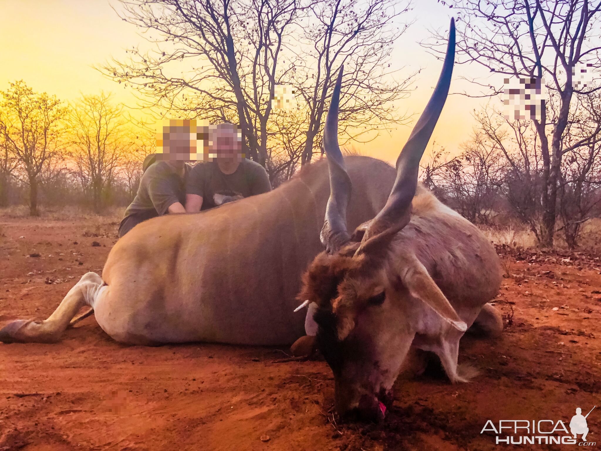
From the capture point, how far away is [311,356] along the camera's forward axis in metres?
2.91

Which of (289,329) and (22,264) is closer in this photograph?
(289,329)

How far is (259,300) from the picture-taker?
3193mm

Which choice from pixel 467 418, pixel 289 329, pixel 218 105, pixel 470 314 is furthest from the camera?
pixel 218 105

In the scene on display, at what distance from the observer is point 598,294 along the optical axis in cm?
451

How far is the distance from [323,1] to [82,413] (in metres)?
11.2

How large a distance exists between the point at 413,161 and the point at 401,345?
0.96 meters

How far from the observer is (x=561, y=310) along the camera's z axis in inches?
154

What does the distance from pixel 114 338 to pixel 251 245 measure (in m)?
1.39

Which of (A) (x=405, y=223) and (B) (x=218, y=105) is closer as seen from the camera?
(A) (x=405, y=223)

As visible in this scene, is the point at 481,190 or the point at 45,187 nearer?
the point at 481,190

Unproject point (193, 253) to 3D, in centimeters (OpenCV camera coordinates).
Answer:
(-88, 23, 345)

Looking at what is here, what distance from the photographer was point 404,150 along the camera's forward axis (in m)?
2.33

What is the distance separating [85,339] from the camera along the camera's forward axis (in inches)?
137

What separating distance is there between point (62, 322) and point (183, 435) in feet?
7.15

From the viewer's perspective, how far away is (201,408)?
2199 mm

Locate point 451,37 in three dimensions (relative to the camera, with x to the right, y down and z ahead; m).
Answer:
(0.82, -1.02, 2.28)

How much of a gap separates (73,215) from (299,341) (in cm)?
2450

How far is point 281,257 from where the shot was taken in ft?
10.4

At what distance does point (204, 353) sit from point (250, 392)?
0.93 metres

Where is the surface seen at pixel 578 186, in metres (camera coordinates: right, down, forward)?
(5.92, -0.83, 8.94)

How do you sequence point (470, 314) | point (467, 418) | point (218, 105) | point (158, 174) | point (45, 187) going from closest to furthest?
point (467, 418), point (470, 314), point (158, 174), point (218, 105), point (45, 187)

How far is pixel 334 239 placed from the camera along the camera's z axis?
7.26ft
